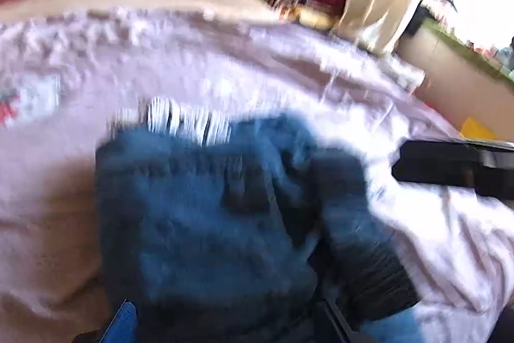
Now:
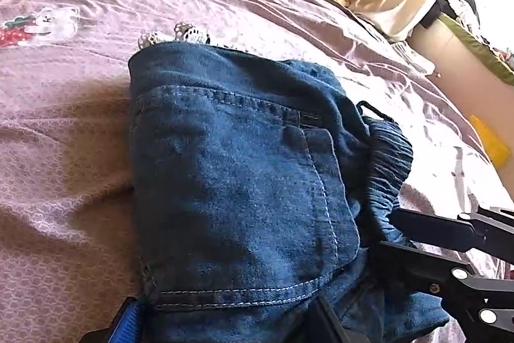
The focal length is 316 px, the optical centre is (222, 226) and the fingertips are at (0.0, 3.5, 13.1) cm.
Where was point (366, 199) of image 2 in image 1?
[324, 237]
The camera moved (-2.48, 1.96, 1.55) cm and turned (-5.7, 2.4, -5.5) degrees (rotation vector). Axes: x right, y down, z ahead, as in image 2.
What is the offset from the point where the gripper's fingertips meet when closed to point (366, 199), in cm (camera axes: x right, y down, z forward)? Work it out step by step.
Match in image 1: (324, 237)
Lens distortion: too large to triangulate
Estimated depth ≈ 15.1 cm
Right of the camera ≈ 7.4 cm
Down from the camera ≈ -1.4 cm
Offset = (right, down, depth) - fingertips = (7.4, -1.4, 15.1) - (0.0, 3.5, 13.1) = (7.4, -4.9, 2.0) cm
Between the fingers? no
